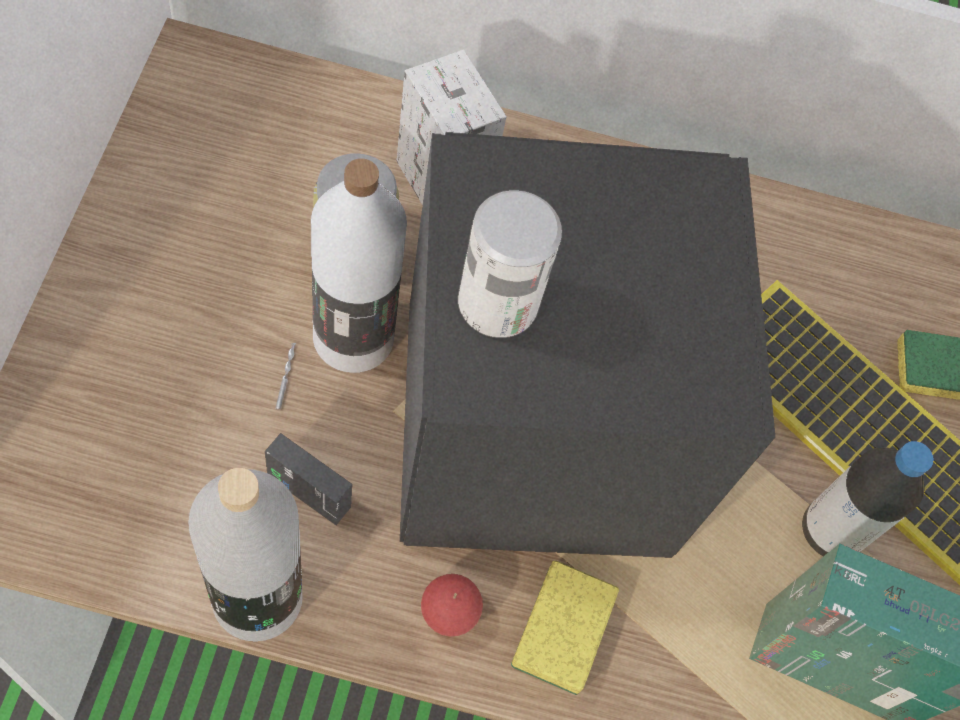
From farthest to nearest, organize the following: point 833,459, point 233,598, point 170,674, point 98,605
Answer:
point 170,674, point 833,459, point 98,605, point 233,598

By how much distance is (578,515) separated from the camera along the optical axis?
1167 mm

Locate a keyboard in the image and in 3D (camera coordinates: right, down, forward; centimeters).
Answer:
(859, 416), at (41.5, 6.2, 136.4)

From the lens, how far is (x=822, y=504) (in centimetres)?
126.2

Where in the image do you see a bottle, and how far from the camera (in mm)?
(249, 552), 982 mm

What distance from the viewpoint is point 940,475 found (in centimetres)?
134.3

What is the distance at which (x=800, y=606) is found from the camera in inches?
44.54

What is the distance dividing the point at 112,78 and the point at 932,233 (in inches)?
38.41

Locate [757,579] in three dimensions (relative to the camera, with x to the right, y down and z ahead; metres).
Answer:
(0.286, 0.226, 1.283)

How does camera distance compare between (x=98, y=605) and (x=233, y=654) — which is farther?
(x=233, y=654)

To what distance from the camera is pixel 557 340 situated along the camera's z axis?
1018mm

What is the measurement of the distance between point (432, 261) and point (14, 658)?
2.994ft

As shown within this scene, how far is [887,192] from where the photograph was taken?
155.6cm

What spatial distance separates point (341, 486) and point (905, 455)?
0.527 metres

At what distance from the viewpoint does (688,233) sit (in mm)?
1078

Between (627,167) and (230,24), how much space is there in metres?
0.697

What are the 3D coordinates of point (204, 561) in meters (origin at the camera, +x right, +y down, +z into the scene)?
(-0.222, 0.162, 1.004)

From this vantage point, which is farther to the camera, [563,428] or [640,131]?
[640,131]

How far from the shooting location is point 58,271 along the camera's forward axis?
1.350 m
